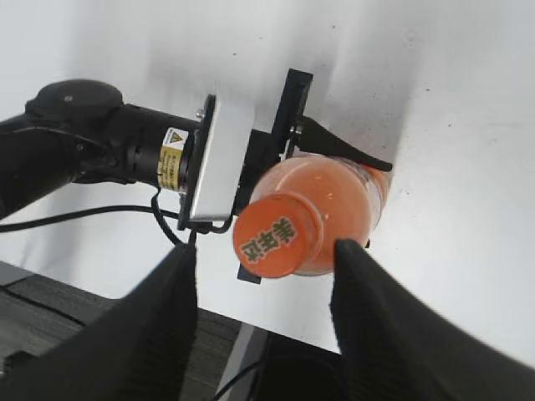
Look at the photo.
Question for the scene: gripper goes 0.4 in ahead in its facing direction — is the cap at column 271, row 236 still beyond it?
yes
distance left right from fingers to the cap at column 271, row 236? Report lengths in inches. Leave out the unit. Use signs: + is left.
-0.1
